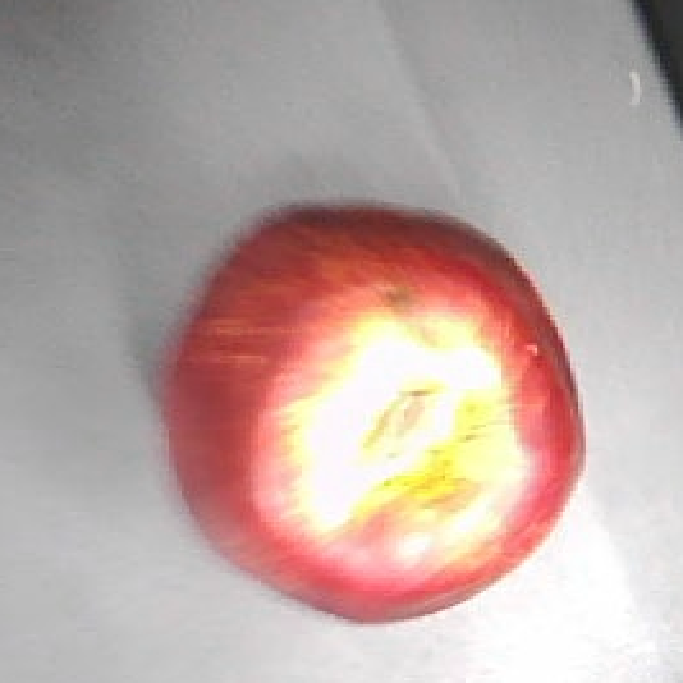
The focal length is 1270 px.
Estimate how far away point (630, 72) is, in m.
0.24
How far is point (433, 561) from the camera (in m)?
0.20
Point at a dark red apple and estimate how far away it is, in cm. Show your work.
Location: (374, 415)
Edges: (192, 317), (563, 502)
Apparent span = sqrt((563 - 192)**2 + (502 - 317)**2) = 415 px
True span ~ 6.4 cm
Distance = focal length * true span / apparent span = 1270 * 6.4 / 415 = 19.6 cm
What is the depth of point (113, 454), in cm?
25.1
